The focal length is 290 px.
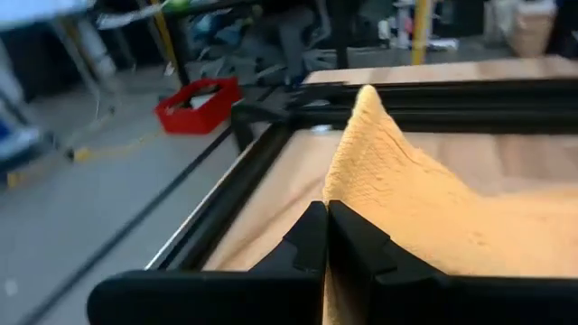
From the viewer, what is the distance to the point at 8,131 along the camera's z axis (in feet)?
7.707

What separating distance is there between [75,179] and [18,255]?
1.990 ft

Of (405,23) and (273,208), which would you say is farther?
(405,23)

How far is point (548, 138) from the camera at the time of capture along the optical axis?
238mm

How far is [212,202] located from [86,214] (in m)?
1.654

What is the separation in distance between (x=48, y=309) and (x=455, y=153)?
1442mm

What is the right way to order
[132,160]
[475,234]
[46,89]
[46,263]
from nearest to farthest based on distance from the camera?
[475,234] < [46,263] < [132,160] < [46,89]

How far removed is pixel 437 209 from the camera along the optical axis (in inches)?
6.81

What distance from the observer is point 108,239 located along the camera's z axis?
1.330 meters

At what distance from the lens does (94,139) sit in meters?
2.317

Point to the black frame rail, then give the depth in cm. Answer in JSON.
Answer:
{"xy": [271, 144], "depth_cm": 29.5}

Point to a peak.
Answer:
(366, 96)

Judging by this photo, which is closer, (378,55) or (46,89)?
(378,55)

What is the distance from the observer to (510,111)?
252 mm

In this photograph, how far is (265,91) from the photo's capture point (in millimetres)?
2509

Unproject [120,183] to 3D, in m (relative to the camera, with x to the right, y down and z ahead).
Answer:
(-1.010, 0.109, 1.713)

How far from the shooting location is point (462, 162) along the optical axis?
235mm

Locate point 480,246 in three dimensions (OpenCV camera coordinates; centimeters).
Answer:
(10.9, 4.7, 16.6)

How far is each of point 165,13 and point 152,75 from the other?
7.491 feet
